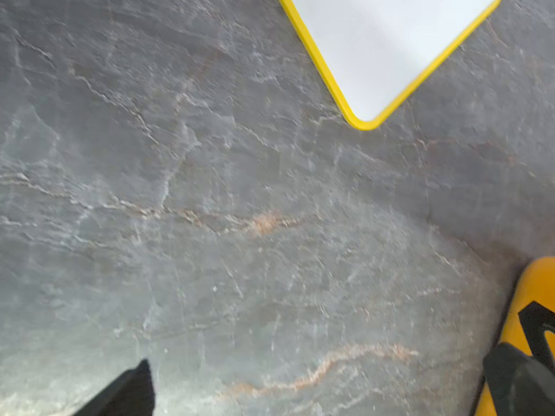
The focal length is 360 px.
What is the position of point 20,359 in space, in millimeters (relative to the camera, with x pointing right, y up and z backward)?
(-118, -66, -192)

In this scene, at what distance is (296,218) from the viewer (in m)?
0.245

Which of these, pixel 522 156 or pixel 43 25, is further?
pixel 522 156

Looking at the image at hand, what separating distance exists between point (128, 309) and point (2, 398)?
0.060 m

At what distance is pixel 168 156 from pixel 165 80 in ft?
0.125

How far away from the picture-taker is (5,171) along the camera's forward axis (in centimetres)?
17.9

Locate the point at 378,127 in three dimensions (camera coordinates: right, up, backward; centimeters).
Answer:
(7.8, 5.7, -26.5)

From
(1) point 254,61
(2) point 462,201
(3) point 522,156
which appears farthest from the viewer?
(3) point 522,156

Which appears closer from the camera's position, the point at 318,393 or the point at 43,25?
the point at 43,25

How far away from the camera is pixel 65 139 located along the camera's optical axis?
18.7cm

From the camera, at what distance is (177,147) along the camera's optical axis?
0.208 metres

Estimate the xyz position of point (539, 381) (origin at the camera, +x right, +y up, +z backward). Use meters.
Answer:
(0.062, -0.038, -0.082)

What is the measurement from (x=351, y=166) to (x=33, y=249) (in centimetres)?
18.7

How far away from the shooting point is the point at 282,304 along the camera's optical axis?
24.8 centimetres

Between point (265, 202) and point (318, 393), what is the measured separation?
138 millimetres

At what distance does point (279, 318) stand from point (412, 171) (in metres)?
0.148

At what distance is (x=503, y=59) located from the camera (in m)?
0.318

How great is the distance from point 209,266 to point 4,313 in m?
0.094

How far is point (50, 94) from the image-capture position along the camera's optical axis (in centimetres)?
18.2

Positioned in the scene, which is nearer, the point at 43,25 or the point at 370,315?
the point at 43,25

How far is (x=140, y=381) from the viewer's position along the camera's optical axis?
0.325 ft

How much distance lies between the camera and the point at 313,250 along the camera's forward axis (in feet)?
0.831

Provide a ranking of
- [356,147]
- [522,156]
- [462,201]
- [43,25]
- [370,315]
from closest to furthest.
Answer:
[43,25], [356,147], [370,315], [462,201], [522,156]
